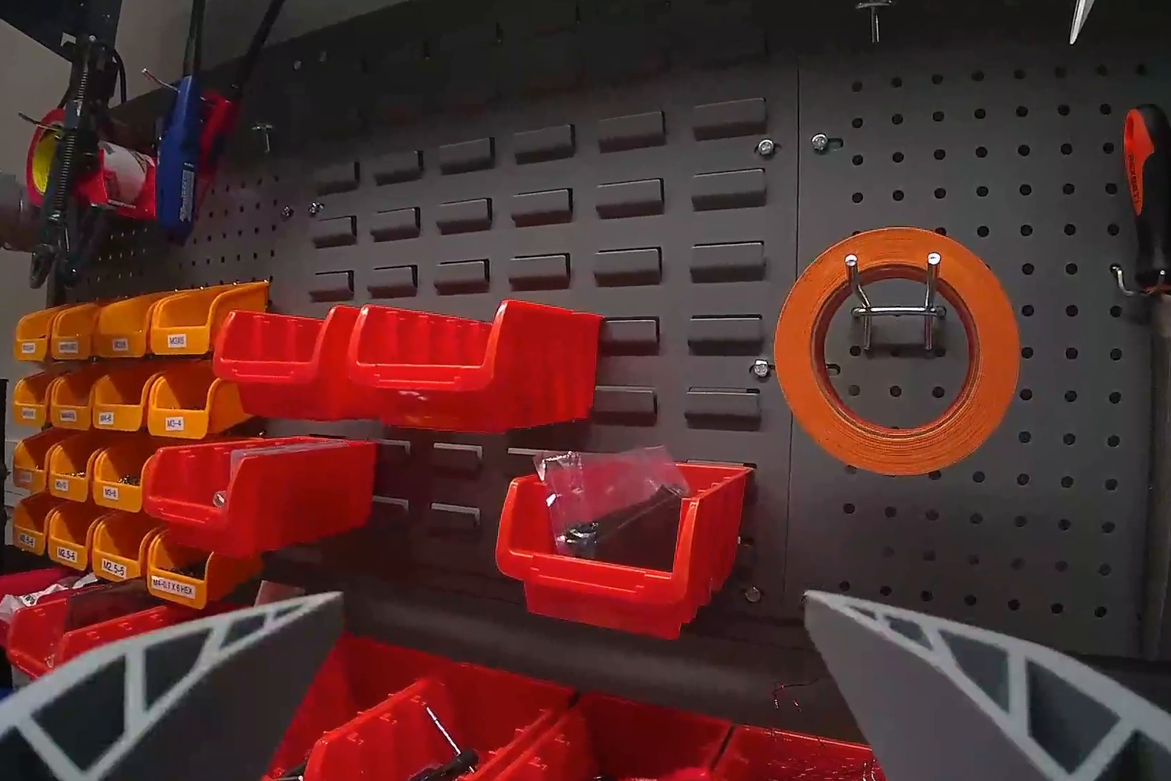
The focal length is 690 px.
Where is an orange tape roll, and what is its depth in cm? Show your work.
Pixel: (894, 253)
Edge pixels: (873, 230), (922, 472)
Apparent span = sqrt((922 - 873)^2 + (472 - 230)^2) = 247 px
Physical span ≈ 11.7 cm
Distance from the camera = focal length * physical span / apparent span = 690 * 11.7 / 247 = 32.7 cm
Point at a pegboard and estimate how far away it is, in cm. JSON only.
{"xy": [552, 131], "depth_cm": 52.8}
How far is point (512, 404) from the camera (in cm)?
39.8
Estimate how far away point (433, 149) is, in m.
0.582
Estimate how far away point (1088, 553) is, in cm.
37.4
